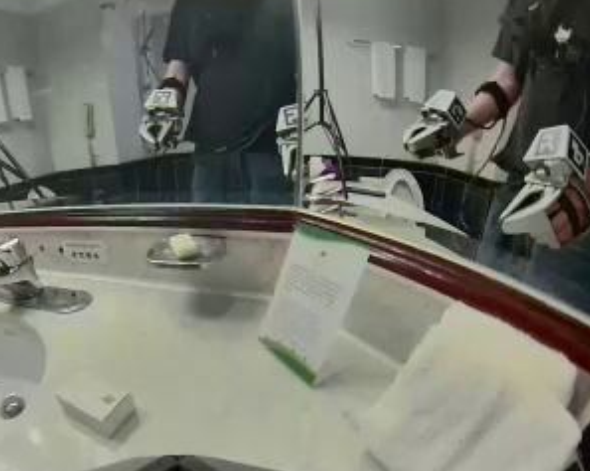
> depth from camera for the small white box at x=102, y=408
Close to 186 millimetres.
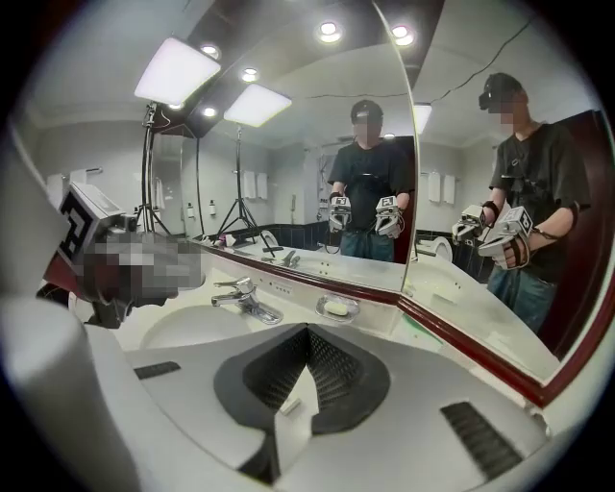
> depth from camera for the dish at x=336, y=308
Close to 342 millimetres.
